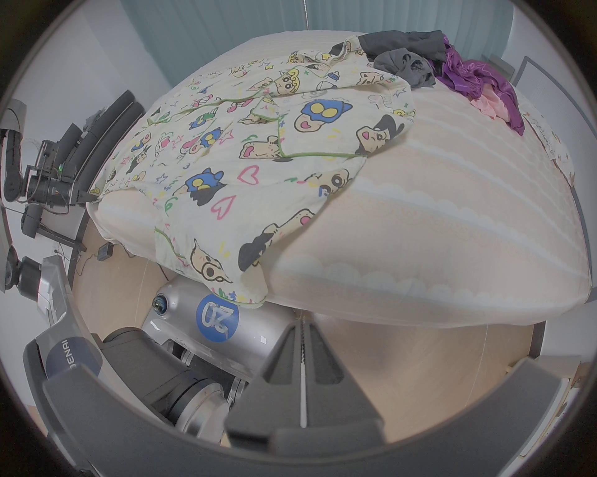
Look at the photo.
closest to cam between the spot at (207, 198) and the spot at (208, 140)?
the spot at (207, 198)

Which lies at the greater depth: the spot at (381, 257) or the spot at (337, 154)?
the spot at (337, 154)

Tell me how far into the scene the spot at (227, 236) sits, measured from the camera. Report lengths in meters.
0.108 m

